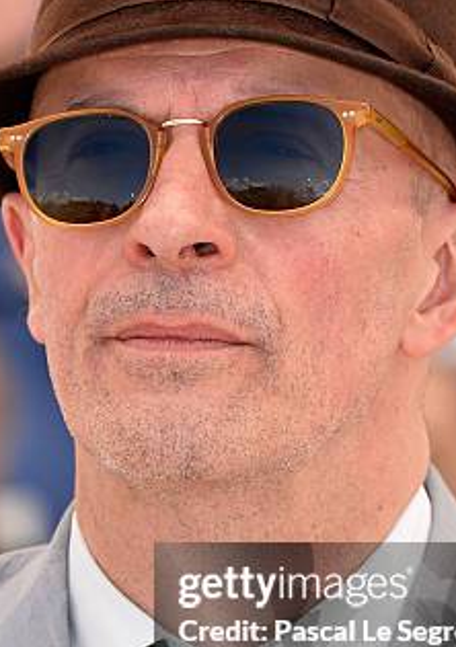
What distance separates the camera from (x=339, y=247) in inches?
172

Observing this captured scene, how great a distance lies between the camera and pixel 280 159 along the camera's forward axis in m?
4.23

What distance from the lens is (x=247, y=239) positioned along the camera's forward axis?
425 cm

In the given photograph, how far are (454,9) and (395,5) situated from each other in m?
0.23

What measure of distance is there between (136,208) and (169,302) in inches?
4.5

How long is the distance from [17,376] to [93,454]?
3.93 m

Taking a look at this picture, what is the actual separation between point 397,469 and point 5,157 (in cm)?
60

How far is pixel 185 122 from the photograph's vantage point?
14.0 ft

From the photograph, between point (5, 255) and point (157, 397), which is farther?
point (5, 255)

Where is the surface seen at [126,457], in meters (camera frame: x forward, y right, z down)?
(4.23, -0.11, 0.14)

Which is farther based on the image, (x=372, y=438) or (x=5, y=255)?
(x=5, y=255)

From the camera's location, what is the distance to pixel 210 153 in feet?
13.9

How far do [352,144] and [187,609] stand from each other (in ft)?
1.90

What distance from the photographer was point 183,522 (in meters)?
4.41

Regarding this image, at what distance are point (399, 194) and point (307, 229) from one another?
0.23 meters

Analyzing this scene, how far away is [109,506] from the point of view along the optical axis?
14.7ft

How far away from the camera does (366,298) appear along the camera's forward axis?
14.6 feet

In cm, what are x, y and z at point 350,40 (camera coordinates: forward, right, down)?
(433, 13, -31)

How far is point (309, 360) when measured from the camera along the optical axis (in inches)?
170

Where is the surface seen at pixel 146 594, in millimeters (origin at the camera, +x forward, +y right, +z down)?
(4503, -93, 311)

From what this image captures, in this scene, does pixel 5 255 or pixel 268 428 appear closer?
pixel 268 428
